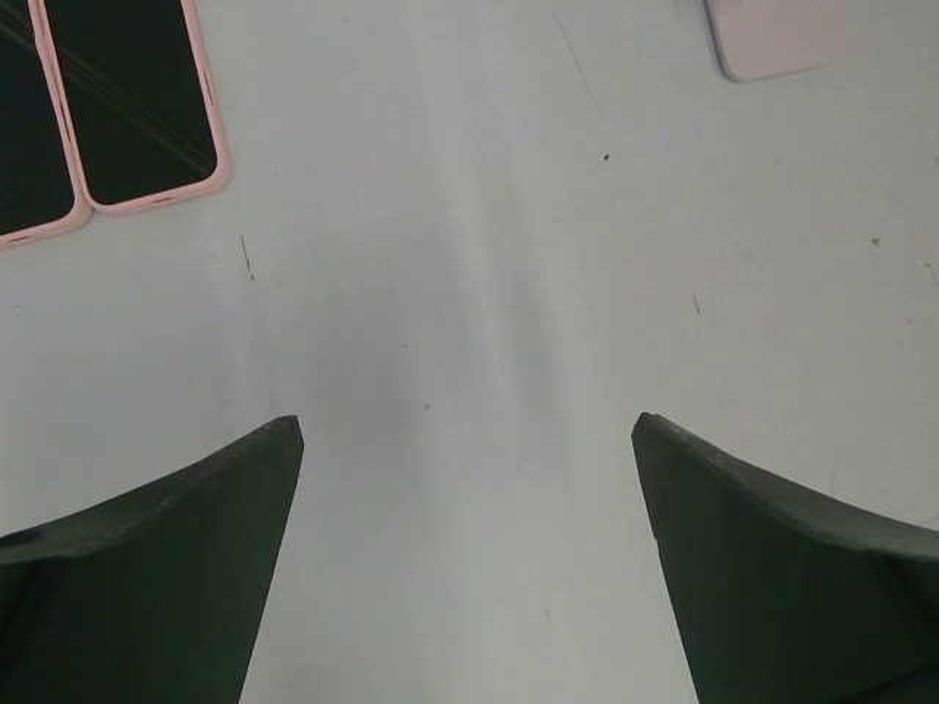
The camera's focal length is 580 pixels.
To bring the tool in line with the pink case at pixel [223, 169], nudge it left.
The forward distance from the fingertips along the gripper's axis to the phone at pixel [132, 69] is 222 mm.
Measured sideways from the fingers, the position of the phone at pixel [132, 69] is 175 mm left.
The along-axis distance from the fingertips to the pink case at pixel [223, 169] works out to 182 mm.
